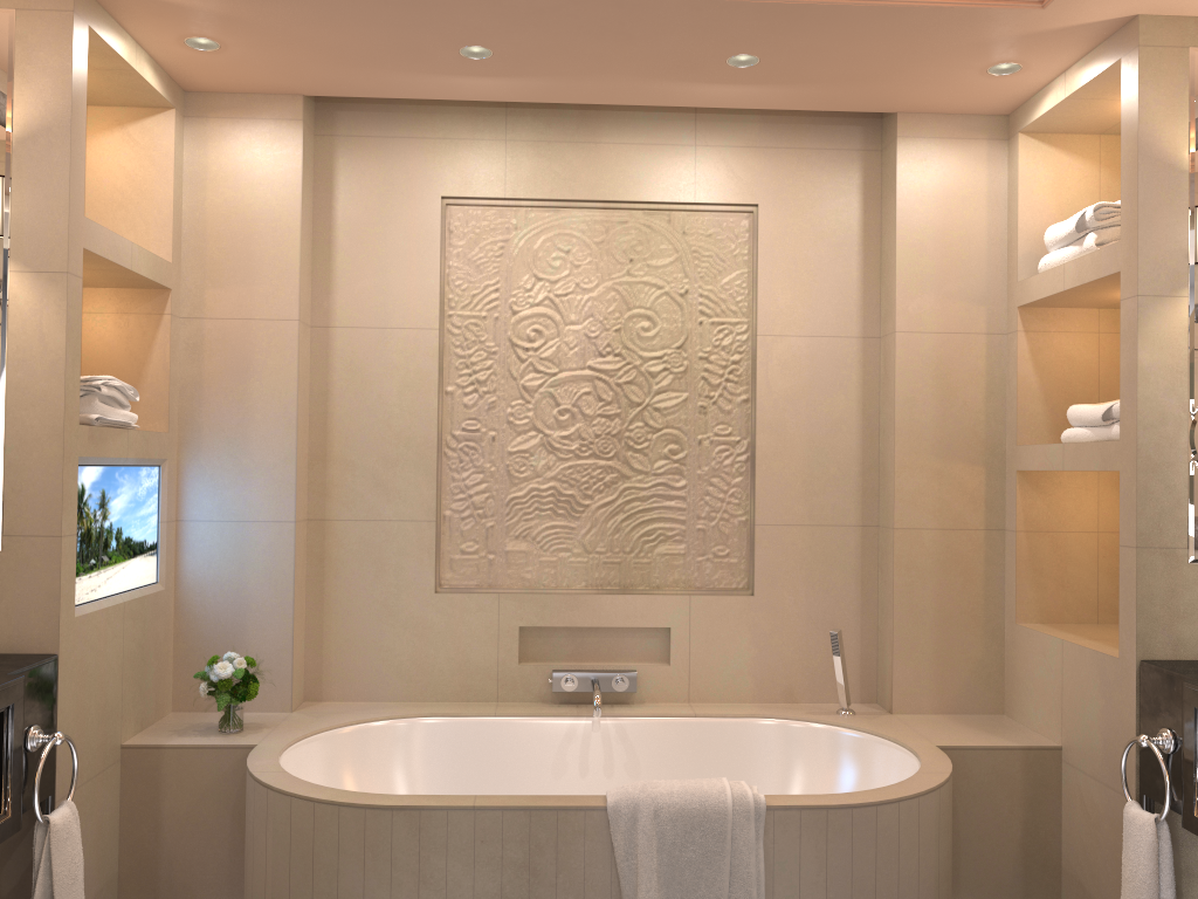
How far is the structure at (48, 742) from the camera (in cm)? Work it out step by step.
Edge pixels: (29, 728), (42, 821)
True size ≈ 21.2 cm
Size in the image = √((42 − 29)² + (821 − 728)²) = 94 px
Focal length ≈ 1040 px
Depth = focal length × true size / size in the image = 1040 × 21.2 / 94 = 234.6 cm
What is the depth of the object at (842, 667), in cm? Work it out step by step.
Edge pixels: (837, 630), (846, 715)
True size ≈ 27.7 cm
Size in the image = √((846 − 837)² + (715 − 630)²) = 85 px
Depth = focal length × true size / size in the image = 1040 × 27.7 / 85 = 338.9 cm
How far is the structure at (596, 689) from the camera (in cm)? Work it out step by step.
Edge pixels: (551, 689), (636, 690)
True size ≈ 27.2 cm
Size in the image = √((636 − 551)² + (690 − 689)²) = 85 px
Depth = focal length × true size / size in the image = 1040 × 27.2 / 85 = 332.8 cm
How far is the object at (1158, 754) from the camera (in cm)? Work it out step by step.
Edge pixels: (1148, 735), (1159, 820)
True size ≈ 20.5 cm
Size in the image = √((1159 − 1148)² + (820 − 735)²) = 86 px
Depth = focal length × true size / size in the image = 1040 × 20.5 / 86 = 247.9 cm
